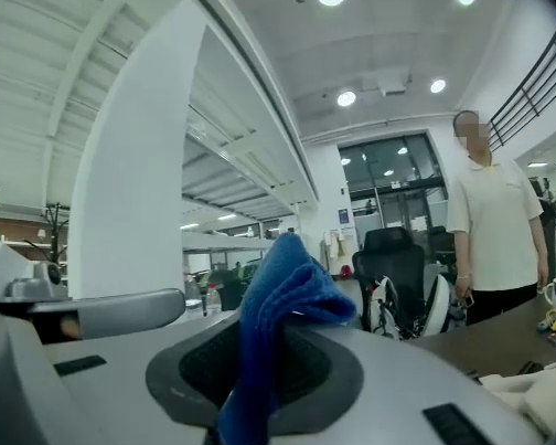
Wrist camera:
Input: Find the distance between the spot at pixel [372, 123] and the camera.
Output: 481.7 cm
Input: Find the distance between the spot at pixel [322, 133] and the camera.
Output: 527.1 cm
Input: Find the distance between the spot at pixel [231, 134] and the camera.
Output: 197.4 cm
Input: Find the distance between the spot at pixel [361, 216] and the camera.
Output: 530.5 cm
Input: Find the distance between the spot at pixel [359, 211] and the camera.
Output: 534.9 cm
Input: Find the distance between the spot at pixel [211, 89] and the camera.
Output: 127.9 cm
